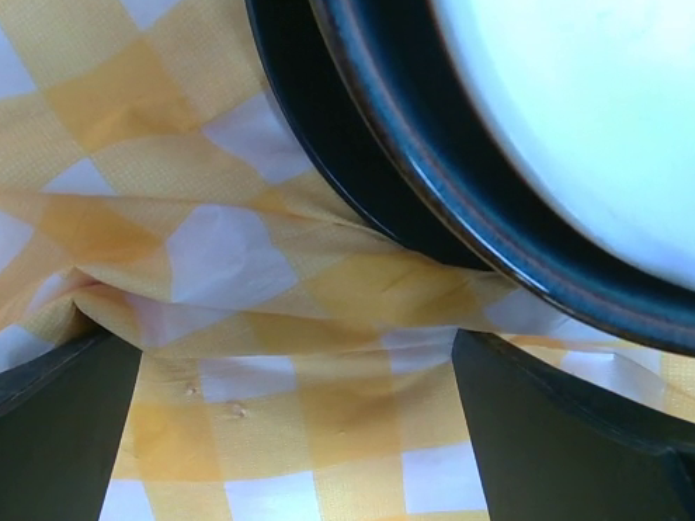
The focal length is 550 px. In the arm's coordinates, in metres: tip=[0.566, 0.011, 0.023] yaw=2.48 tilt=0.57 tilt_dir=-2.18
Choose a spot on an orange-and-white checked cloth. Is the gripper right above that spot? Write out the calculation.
Orange-and-white checked cloth: pixel (75, 155)
Going straight down, the gripper lands at: (293, 333)
Offset right in the image ≈ -0.051 m
Offset up in the image ≈ 0.048 m
Image right, in the arm's axes = (cos(yaw), sin(yaw)) = (cos(2.48), sin(2.48)) = (-0.789, 0.614)
Image up, in the arm's axes = (-sin(yaw), cos(yaw)) = (-0.614, -0.789)
Move = offset right · image right + offset up · image up = -0.051 · (-0.789, 0.614) + 0.048 · (-0.614, -0.789) = (0.011, -0.069) m
New position = tip + move = (0.566, 0.011) + (0.011, -0.069) = (0.577, -0.058) m
Distance to move = √(0.011² + (-0.069)²) = 0.070 m
Lined up (within 0.02 m)? 0.070 ≥ 0.02, so no
